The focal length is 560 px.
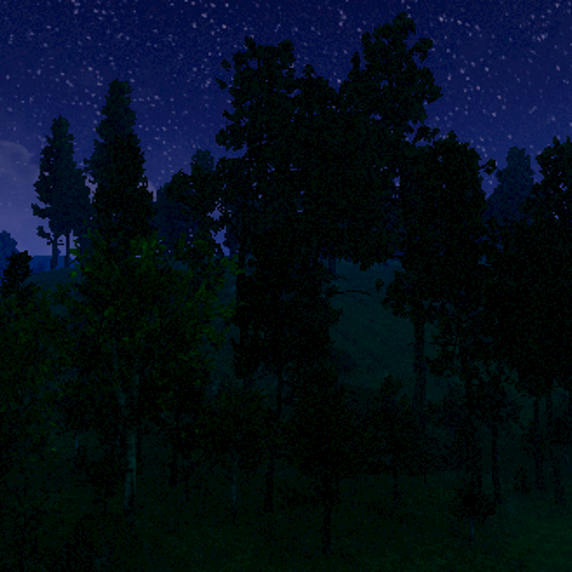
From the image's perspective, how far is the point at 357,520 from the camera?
167 ft

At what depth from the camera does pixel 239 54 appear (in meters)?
70.9

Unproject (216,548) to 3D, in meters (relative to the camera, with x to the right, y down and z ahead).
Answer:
(-5.34, 18.56, 42.47)

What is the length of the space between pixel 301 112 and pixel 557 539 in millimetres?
54426

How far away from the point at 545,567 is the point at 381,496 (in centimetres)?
1405

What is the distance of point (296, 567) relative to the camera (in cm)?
4261

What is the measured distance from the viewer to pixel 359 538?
4807cm

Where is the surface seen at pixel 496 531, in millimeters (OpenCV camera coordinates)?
(17901, 20667, 52719)

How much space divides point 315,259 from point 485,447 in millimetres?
35742

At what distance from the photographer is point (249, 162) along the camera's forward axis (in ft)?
236

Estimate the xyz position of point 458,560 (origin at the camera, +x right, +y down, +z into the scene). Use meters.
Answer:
(12.93, 20.63, 46.83)

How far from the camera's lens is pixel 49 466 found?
2485 inches

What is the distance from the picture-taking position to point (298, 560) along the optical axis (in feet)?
143

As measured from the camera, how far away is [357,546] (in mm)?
46634

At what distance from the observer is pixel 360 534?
48.6 m

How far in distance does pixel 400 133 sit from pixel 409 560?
48.9 m
